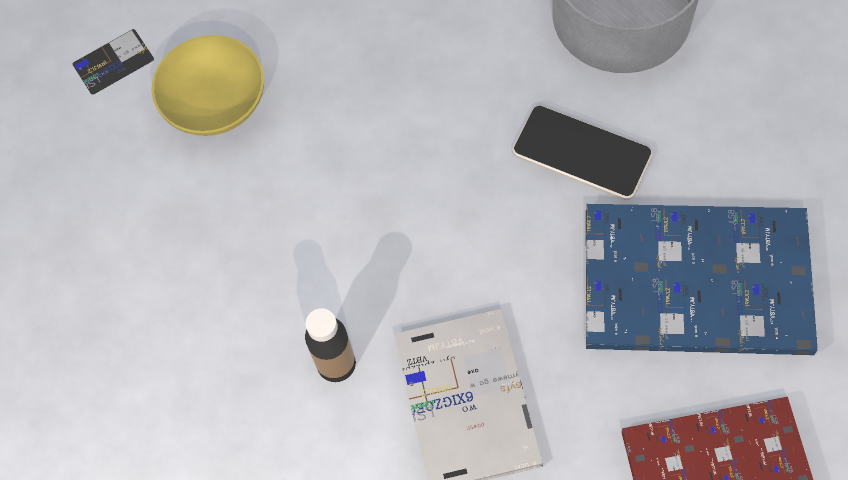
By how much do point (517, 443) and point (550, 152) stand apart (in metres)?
0.340

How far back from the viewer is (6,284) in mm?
1440

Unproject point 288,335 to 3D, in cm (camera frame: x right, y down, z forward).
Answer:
(-14.6, 10.3, 139.6)

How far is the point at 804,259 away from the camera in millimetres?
1379

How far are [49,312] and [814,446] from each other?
2.715ft

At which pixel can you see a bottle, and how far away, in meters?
(329, 346), 1.282 meters

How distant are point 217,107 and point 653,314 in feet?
1.829

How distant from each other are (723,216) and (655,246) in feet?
0.272

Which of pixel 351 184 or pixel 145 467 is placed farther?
pixel 351 184

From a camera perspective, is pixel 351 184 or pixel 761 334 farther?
pixel 351 184

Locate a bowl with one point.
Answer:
[208, 85]

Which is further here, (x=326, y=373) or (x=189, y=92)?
(x=189, y=92)

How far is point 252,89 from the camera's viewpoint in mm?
1511

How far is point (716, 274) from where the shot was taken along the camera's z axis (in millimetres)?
1378

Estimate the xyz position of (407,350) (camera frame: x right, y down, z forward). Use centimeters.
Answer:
(-1.7, 11.7, 136.6)

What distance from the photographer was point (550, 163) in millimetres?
1452

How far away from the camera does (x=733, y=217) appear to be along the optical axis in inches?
55.26

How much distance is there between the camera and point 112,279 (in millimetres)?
1435

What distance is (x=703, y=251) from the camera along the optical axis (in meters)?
1.389
